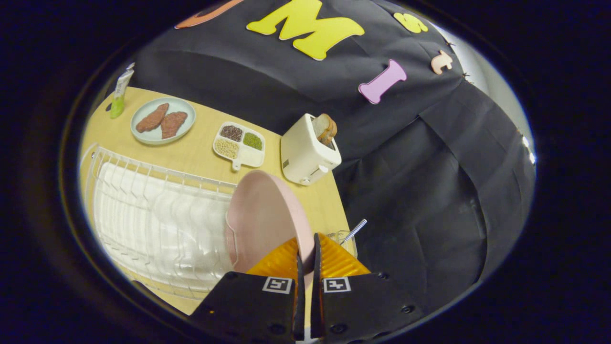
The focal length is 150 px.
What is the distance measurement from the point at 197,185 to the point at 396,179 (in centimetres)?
92.4

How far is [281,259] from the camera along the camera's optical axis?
0.099 metres

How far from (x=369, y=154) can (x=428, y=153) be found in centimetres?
40.6

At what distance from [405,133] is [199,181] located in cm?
104.5

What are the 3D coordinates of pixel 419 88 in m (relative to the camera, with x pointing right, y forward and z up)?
(0.606, 0.537, 0.552)

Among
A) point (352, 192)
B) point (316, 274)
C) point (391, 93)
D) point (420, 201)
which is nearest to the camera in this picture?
point (316, 274)

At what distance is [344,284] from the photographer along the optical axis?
0.197 ft

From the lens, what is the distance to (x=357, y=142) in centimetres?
85.6

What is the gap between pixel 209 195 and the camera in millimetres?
283

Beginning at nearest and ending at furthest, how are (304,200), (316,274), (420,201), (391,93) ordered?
(316,274) < (304,200) < (391,93) < (420,201)

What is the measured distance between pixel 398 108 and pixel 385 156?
0.356m

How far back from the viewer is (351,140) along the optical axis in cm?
83.0

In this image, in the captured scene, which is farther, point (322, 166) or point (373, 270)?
point (373, 270)

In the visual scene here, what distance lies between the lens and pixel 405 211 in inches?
28.25

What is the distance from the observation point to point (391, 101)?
62.4 cm

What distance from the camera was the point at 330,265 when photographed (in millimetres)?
89

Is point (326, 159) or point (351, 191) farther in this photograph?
point (351, 191)

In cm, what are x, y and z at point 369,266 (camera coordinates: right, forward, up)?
(37.7, 75.6, -66.2)

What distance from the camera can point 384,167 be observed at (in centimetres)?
87.2

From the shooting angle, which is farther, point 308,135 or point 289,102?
point 289,102

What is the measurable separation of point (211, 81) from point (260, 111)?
26.0 cm

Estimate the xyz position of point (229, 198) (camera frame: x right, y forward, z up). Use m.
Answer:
(-0.183, 0.315, -0.061)

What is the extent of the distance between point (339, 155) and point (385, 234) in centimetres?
66.1
